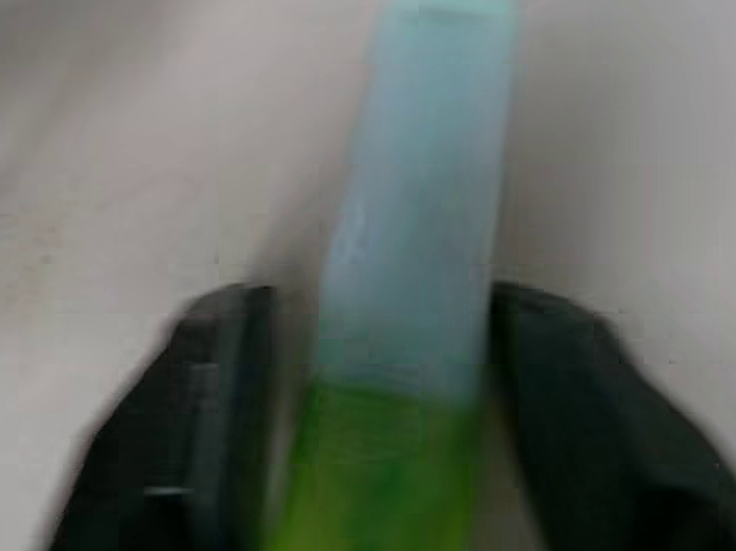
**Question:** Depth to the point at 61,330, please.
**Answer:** 10.4 centimetres

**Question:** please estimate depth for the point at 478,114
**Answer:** 9.7 centimetres

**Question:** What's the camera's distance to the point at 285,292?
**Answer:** 9.6 centimetres

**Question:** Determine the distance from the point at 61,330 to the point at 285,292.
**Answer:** 4.2 centimetres

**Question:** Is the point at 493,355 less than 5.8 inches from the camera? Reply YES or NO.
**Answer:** YES

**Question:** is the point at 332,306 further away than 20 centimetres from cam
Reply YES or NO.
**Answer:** NO

